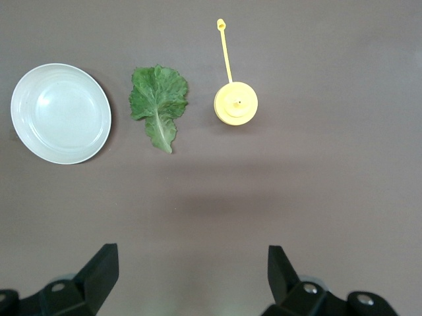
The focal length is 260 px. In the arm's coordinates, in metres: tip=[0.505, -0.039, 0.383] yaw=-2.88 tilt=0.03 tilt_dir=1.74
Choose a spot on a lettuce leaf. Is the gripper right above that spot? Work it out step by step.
Lettuce leaf: pixel (159, 100)
Spot straight below the gripper: (206, 160)
Gap right in the picture ≈ -0.091 m
Gap up in the picture ≈ 0.124 m
Picture right, in the arm's axes = (cos(yaw), sin(yaw)) = (cos(-2.88), sin(-2.88)) = (-0.966, -0.259)
Picture up, in the arm's axes = (-sin(yaw), cos(yaw)) = (0.259, -0.966)
Move = gap right × picture right + gap up × picture up = -0.091 × (-0.966, -0.259) + 0.124 × (0.259, -0.966) = (0.120, -0.096) m
Target = tip + move = (0.505, -0.039) + (0.120, -0.096) = (0.625, -0.135) m
Distance to move = √(0.120² + (-0.096)²) = 0.154 m
Lined up (within 0.02 m)? 0.154 ≥ 0.02, so no
